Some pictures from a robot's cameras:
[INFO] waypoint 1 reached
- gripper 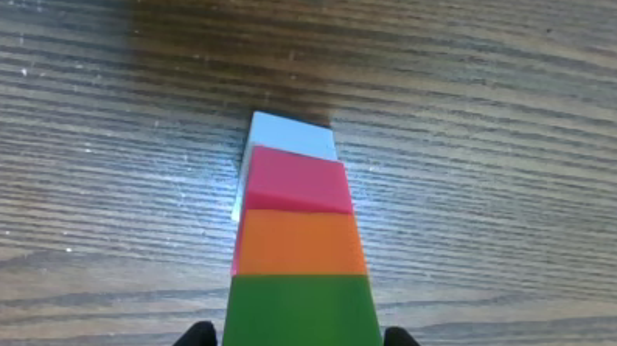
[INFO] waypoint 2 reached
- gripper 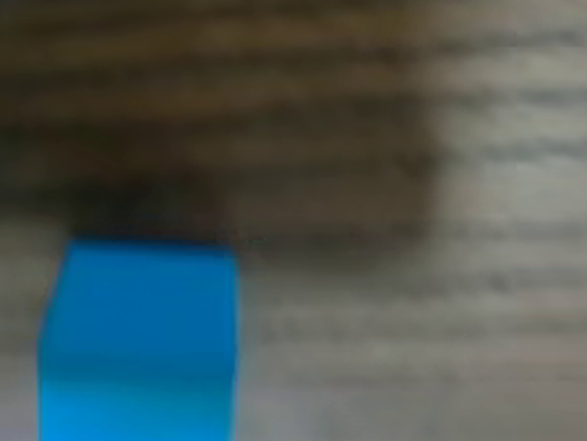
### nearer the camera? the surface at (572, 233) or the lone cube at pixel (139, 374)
The lone cube at pixel (139, 374).

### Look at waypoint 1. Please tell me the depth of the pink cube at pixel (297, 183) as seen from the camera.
Depth: 12.5 centimeters.

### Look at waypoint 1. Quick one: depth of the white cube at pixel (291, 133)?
The white cube at pixel (291, 133) sits about 15.4 centimeters away.

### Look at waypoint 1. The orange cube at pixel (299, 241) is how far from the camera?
10.7 centimeters, roughly.

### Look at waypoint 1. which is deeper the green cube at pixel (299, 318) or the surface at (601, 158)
The surface at (601, 158) is the farther one.

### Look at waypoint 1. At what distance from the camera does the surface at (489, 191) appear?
The camera is 17.9 centimeters from the surface at (489, 191).

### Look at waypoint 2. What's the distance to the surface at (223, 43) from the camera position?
Maybe 12.0 centimeters.

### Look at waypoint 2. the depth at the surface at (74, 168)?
Around 12.5 centimeters.

